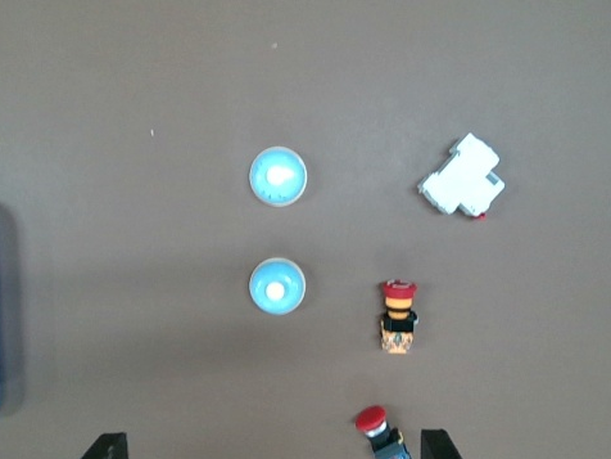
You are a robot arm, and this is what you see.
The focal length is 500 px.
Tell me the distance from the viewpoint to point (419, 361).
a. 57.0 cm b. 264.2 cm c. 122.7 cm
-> a
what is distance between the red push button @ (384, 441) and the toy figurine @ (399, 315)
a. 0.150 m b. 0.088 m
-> a
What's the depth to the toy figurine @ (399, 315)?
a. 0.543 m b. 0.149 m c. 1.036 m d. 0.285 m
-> a
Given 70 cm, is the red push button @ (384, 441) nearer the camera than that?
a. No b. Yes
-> b
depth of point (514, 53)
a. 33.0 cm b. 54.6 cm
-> b
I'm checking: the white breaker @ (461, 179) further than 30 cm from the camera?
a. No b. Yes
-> b
